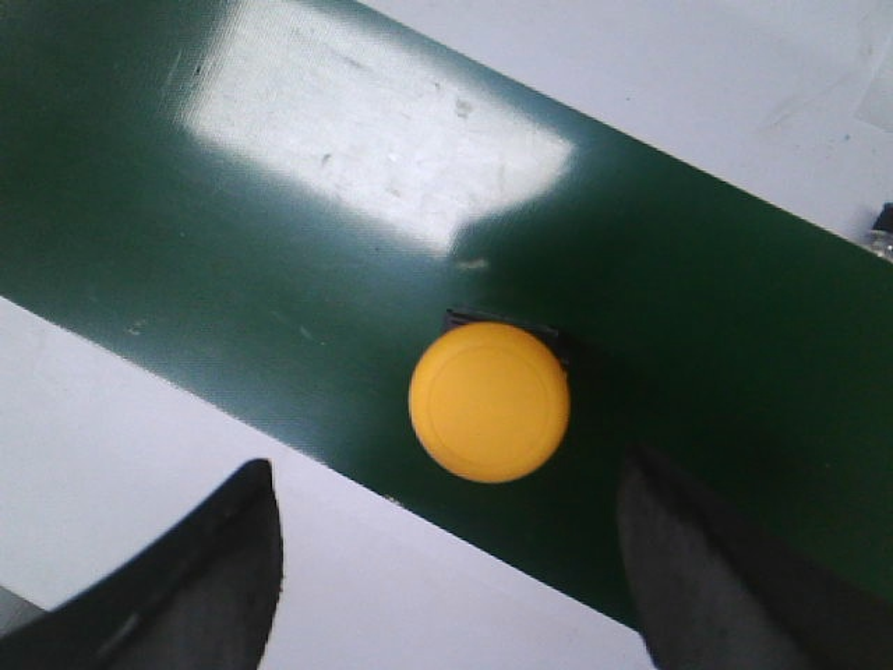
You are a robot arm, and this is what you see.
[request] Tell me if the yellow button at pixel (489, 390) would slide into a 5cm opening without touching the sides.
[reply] yep
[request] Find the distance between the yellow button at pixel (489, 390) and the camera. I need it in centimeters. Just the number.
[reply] 14.6
